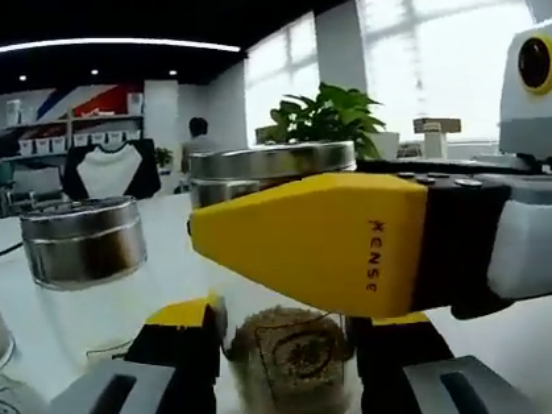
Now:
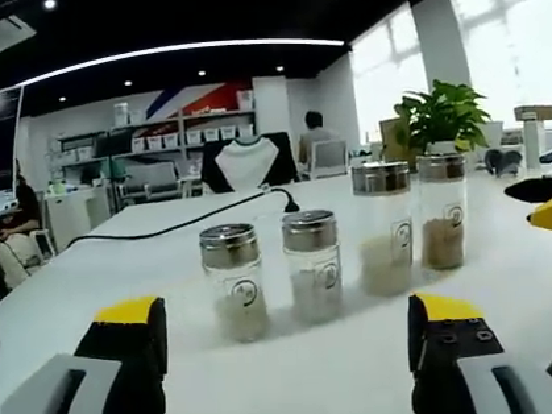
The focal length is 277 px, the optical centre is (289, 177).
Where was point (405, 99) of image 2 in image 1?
[283, 104]
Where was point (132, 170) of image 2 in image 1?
[18, 176]
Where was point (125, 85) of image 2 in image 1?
[20, 79]
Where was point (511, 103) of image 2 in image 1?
[411, 116]
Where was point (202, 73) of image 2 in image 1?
[95, 71]
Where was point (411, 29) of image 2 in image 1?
[311, 39]
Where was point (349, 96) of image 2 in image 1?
[239, 105]
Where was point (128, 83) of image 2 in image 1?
[22, 78]
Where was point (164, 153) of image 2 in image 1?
[51, 158]
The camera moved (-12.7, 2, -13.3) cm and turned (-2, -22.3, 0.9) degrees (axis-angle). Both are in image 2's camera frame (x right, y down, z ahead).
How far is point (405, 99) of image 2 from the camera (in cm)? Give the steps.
In image 1: (283, 104)
Lens distortion: too large to triangulate
Depth by eye ≈ 98.8 cm
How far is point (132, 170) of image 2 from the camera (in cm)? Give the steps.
In image 1: (18, 176)
Lens distortion: too large to triangulate
Depth by eye ≈ 436.9 cm
